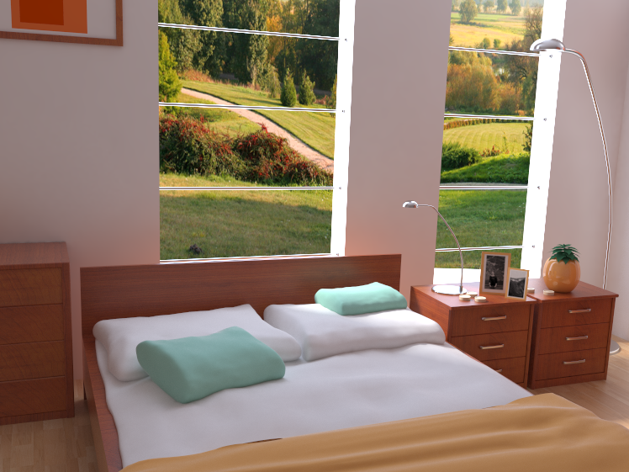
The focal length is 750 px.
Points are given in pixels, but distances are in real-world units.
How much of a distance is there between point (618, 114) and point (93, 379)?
311cm

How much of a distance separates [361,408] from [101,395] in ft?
2.81

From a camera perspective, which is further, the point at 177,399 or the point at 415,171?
the point at 415,171

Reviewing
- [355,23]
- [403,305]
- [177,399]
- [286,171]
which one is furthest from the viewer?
[286,171]

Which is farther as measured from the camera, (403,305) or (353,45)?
(353,45)

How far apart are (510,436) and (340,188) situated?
1.86 metres

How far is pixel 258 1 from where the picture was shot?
5400mm

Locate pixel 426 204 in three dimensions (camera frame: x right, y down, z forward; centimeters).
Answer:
(57, -16, 379)

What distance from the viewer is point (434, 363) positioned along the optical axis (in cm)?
278

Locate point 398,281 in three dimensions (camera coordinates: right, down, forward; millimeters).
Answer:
(398, 216, 3528)

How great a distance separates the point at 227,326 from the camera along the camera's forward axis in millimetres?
2913

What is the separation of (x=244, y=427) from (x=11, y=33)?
186cm

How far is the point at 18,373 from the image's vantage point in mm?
2867

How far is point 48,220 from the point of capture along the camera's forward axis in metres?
3.19

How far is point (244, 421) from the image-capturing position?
222 cm

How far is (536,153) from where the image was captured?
412 cm

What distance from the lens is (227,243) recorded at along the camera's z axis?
5646 millimetres

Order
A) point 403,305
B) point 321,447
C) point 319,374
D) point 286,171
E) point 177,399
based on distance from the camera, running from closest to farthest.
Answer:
point 321,447
point 177,399
point 319,374
point 403,305
point 286,171

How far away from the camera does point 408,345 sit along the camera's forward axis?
2924mm

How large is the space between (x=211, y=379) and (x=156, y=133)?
1321 mm

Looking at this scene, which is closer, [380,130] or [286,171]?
[380,130]

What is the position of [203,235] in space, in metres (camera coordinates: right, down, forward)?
(-0.82, -0.01, 5.58)

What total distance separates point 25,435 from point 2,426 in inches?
5.3
